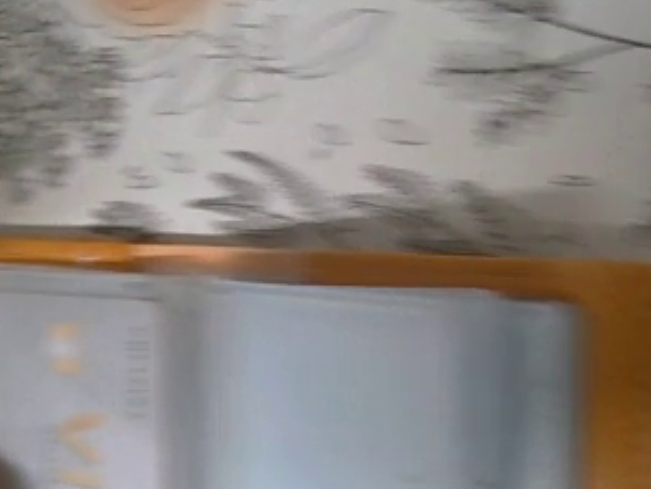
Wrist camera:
Prompt: Distance of the whitish card @ (76, 442) from the lens, in cm? Digits only.
Response: 17

Prompt: How far away does pixel (610, 256) sit from the point where this was shot, in cm? Digits only.
Response: 13

Prompt: Please compare pixel (563, 167) and pixel (104, 57) and say which is nearer to the camera.
Response: pixel (563, 167)

Prompt: closest to cam between pixel (219, 111) and pixel (643, 377)?
Response: pixel (643, 377)

Prompt: Camera distance of pixel (228, 154), in cm? Digits only.
Response: 16

Prompt: What's the depth to pixel (260, 16), in cm? Digits only.
Response: 16

